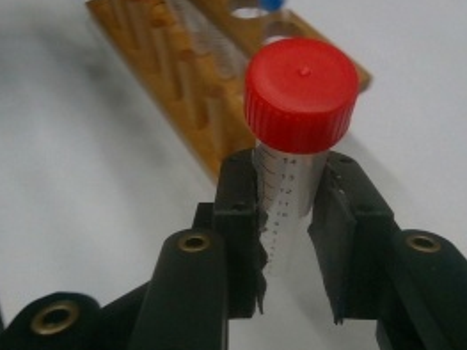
### Would carrying the wooden tube rack located at column 132, row 7 to the red cap located at column 302, row 79 move it farther from the camera or closer to the camera?
Closer

### If we moved the wooden tube rack located at column 132, row 7 instead of the camera, which way sideways would it need to go to be horizontally centred in the photo?
Right

### In relation to the wooden tube rack located at column 132, row 7, is the red cap located at column 302, row 79 right or left in the image?
Right

### In the image, does the red cap located at column 302, row 79 appear up or down from the wooden tube rack located at column 132, row 7?
Down

### Would the red cap located at column 302, row 79 be too wide to fit between fingers spread 1.3 in apart?
No

